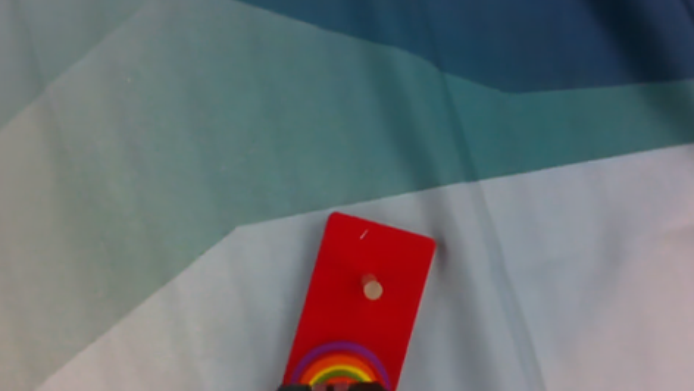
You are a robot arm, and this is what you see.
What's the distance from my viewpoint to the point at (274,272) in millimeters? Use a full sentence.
In camera coordinates, the point at (274,272) has a depth of 350 mm.
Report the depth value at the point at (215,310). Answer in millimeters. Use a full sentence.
The point at (215,310) lies at roughly 348 mm from the camera.
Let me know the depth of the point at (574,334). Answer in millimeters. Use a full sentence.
The point at (574,334) sits 353 mm from the camera.
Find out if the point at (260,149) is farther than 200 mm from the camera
yep
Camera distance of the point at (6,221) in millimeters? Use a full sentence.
The point at (6,221) appears at a camera distance of 347 mm.
